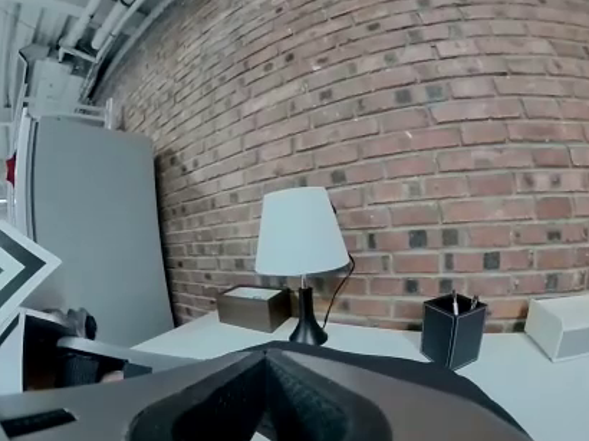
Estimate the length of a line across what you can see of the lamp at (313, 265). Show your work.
True size ~ 18.7 cm
Edges: (256, 265), (345, 265)
Size in pixels = 345 - 256 = 89 px
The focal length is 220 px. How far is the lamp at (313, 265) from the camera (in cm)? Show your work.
Distance from the camera = focal length * true size / size in pixels = 220 * 18.7 / 89 = 46.2 cm
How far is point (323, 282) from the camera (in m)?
0.616
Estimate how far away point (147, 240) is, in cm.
88.1
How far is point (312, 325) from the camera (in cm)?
51.6
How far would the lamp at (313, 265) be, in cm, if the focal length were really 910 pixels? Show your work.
Distance from the camera = focal length * true size / size in pixels = 910 * 18.7 / 89 = 191.2 cm
